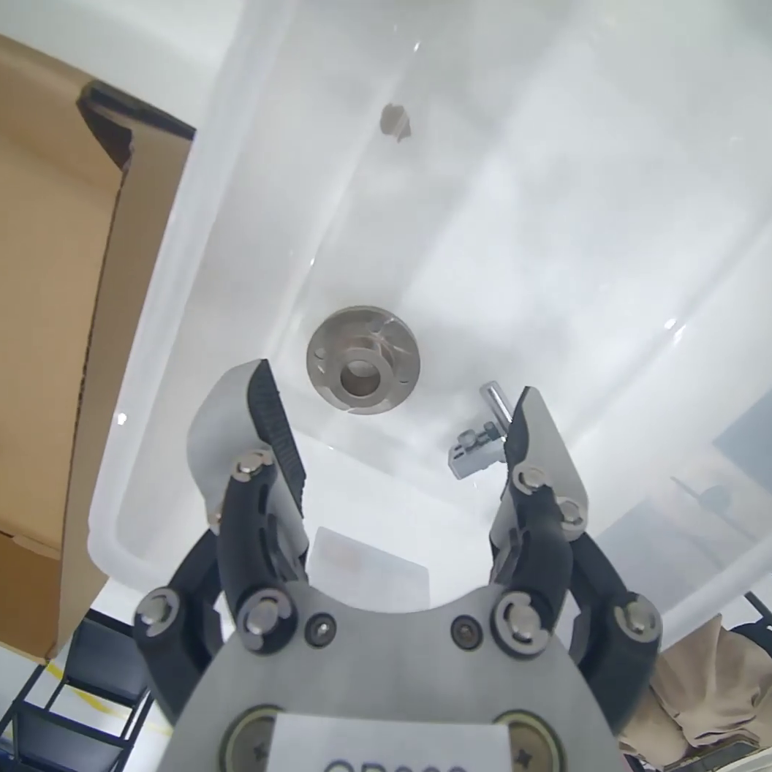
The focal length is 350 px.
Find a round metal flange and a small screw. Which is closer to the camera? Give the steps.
Round metal flange: at (360, 360), depth ≈ 16.4 cm
Small screw: at (395, 121), depth ≈ 13.4 cm
Comparison: 13.4 < 16.4
Closer to the camera: small screw
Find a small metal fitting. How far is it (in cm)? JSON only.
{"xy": [473, 445], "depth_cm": 18.7}
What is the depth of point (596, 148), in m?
0.14
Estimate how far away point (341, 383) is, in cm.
16.8
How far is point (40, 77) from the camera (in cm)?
7.1
